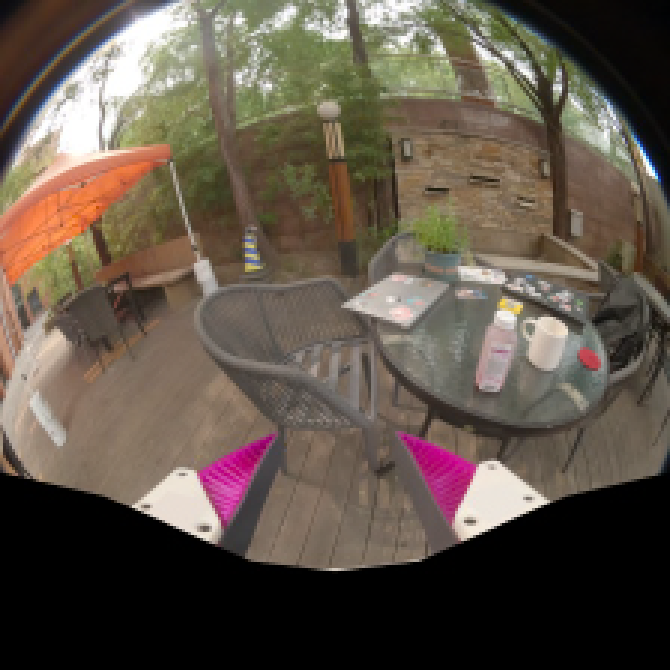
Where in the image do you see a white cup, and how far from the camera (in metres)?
(548, 342), 0.438 metres

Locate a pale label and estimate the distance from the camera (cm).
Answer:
(495,360), 39.9 cm

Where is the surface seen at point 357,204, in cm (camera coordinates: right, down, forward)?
(28.7, -177.9, 330.4)

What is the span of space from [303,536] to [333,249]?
353.9cm

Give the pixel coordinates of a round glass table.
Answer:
(450, 360)

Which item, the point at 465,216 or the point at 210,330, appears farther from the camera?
the point at 465,216

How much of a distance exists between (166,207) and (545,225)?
5741 millimetres

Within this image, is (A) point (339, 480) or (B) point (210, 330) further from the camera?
(A) point (339, 480)

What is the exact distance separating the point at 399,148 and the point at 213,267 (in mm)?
3297

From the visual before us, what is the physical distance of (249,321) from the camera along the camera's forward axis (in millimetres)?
1050

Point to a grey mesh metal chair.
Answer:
(294,345)

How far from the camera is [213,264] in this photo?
148.19 inches

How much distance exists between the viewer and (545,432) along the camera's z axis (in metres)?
0.342

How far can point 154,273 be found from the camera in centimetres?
314.1

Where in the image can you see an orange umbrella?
[85,204]

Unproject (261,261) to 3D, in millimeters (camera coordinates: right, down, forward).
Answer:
(-924, -885, 3052)

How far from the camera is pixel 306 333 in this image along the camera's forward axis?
47.41 inches

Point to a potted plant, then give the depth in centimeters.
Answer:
(444, 234), 80.6 centimeters

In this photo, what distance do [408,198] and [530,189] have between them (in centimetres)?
192.7

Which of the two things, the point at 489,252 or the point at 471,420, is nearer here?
the point at 471,420

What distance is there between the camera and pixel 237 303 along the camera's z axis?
3.283 ft

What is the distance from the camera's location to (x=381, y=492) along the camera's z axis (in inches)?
37.63

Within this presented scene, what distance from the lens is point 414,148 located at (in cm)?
271.7
